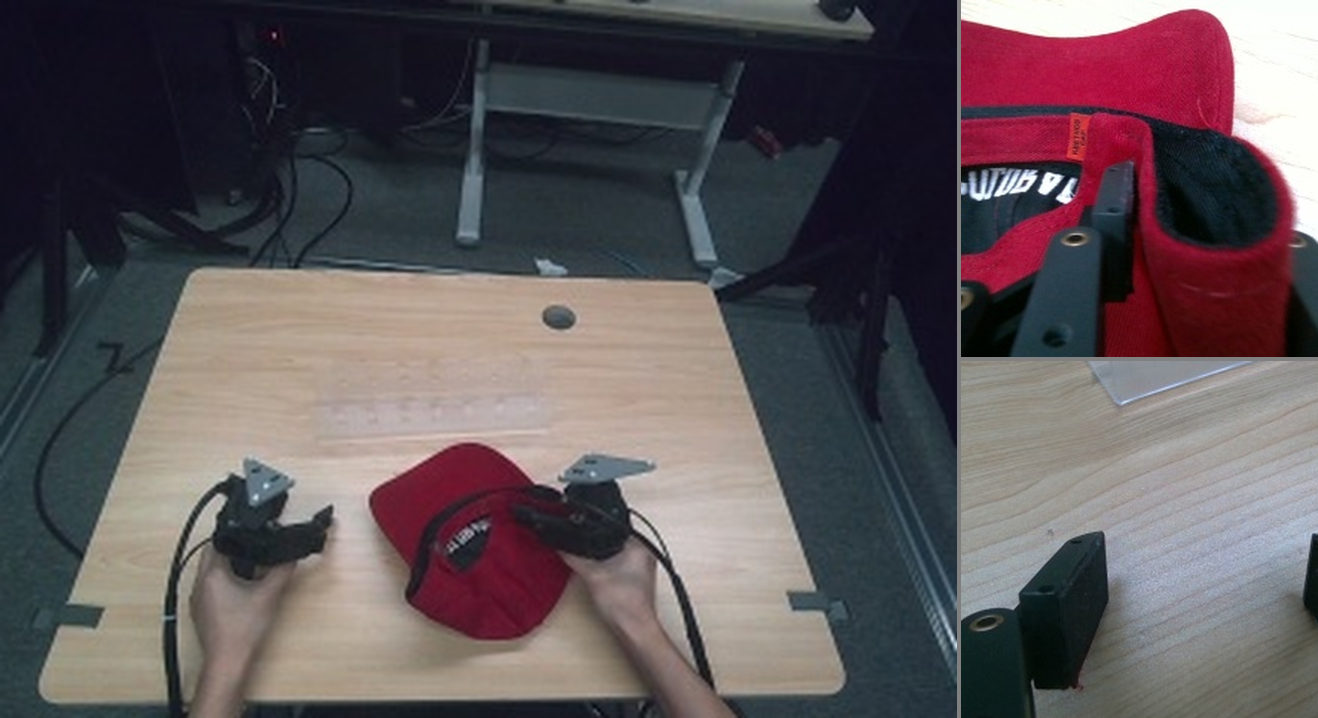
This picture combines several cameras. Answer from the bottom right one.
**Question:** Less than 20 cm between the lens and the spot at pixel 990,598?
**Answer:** yes

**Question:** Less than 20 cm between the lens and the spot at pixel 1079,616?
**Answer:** yes

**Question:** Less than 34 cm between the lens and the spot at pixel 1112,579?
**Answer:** yes

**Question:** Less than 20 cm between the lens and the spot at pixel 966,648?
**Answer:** yes

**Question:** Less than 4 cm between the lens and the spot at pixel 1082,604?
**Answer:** no

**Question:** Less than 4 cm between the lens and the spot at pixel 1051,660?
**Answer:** no

